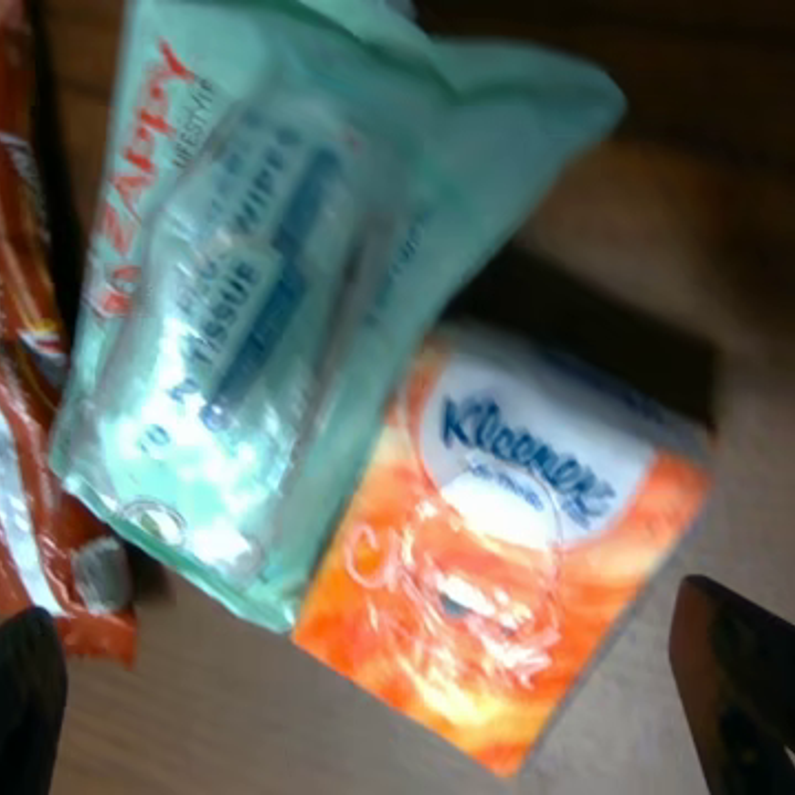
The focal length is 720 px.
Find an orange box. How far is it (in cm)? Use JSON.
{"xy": [522, 506], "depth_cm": 11.5}
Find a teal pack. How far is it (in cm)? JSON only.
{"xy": [341, 146], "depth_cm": 10.1}
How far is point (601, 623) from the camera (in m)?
0.117
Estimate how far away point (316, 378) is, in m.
0.113
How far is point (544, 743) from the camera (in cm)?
16.3
